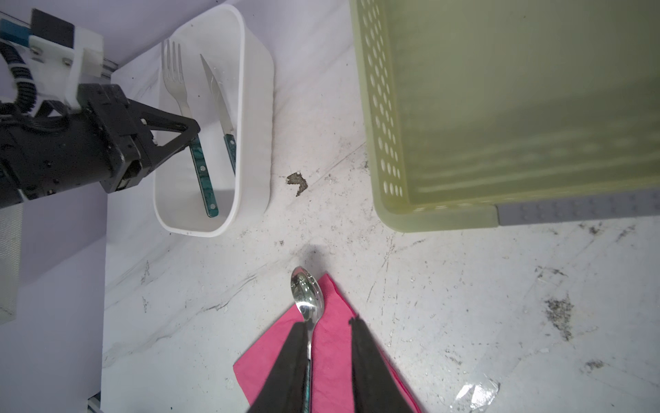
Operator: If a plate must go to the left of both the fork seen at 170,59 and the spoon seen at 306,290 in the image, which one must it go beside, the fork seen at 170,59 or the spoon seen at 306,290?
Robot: The fork.
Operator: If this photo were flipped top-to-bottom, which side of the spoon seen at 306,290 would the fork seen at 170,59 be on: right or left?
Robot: Left.
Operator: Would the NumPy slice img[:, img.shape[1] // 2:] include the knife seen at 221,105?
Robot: No.
